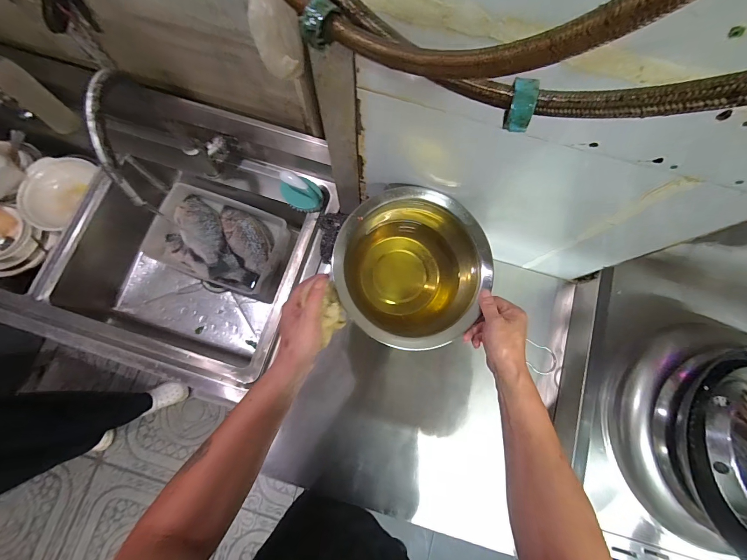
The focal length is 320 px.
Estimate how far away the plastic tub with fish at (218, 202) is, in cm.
93.6
